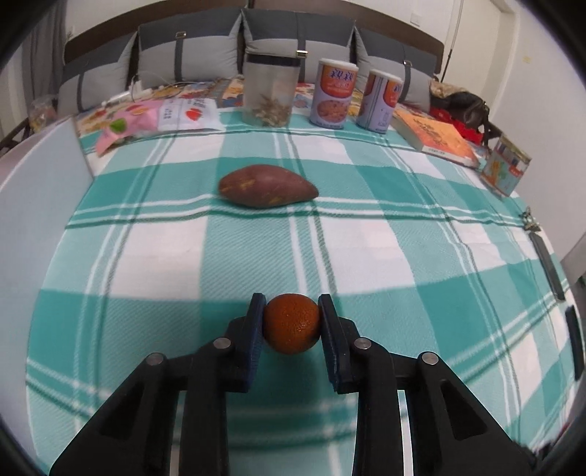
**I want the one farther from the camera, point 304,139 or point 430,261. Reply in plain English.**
I think point 304,139.

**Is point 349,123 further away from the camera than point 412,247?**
Yes

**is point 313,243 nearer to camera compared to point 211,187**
Yes

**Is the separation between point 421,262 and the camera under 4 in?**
No

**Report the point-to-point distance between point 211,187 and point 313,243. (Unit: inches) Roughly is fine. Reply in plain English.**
Approximately 5 in.

